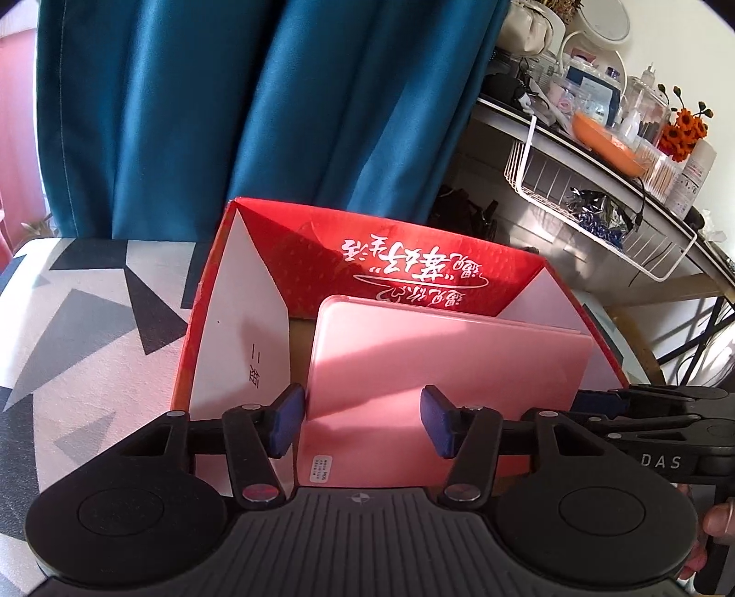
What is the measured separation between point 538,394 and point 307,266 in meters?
0.199

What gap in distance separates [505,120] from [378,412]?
1.418 feet

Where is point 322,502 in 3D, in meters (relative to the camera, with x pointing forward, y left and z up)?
(0.057, 0.007, -0.036)

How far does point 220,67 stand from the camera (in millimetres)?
221

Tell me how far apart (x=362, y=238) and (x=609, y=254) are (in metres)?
1.070

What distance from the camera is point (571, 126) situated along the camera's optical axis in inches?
15.21

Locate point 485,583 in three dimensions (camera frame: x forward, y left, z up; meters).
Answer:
(0.036, -0.019, -0.041)

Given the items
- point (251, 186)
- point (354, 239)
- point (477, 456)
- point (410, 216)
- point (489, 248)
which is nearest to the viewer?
point (477, 456)

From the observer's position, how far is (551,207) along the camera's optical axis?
1.370 feet

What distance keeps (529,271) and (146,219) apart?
426 millimetres

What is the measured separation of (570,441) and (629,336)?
1.195 metres

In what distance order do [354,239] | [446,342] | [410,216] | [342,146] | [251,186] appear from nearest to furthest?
[446,342]
[354,239]
[251,186]
[342,146]
[410,216]

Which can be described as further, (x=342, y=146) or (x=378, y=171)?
(x=378, y=171)

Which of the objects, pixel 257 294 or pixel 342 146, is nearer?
pixel 257 294

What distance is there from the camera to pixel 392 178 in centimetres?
39.7

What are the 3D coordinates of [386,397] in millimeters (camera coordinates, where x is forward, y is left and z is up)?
(154, -12, -40)

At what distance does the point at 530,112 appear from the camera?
1.188 feet

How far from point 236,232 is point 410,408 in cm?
16.5

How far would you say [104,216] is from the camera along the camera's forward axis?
1.081ft

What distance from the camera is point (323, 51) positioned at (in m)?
0.244

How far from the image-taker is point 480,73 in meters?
0.310

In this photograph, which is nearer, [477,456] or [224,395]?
[477,456]

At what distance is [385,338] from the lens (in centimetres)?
14.7
